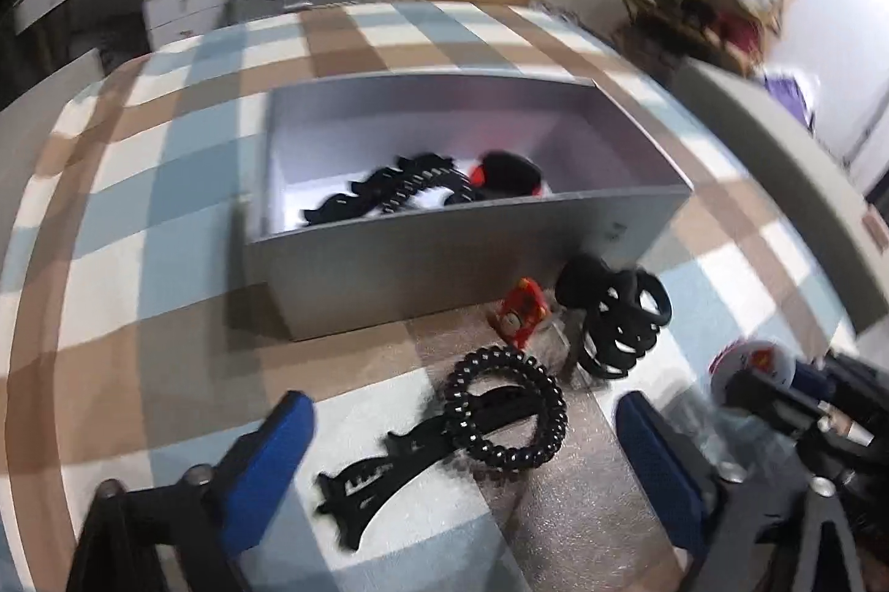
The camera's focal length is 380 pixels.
> From the camera, how far is the small red clip @ 521,313? Use cm. Answer in JSON.
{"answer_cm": 15.4}
> What is the depth value of the silver box? Use cm. Answer in JSON.
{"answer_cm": 13.2}
> Hey, how wide's the small red clip @ 521,313? Use cm. Answer in JSON.
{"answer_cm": 1.9}
> Looking at this photo, what's the depth of the flat black hair clip @ 396,463? Use cm. Answer in JSON.
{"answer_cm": 11.9}
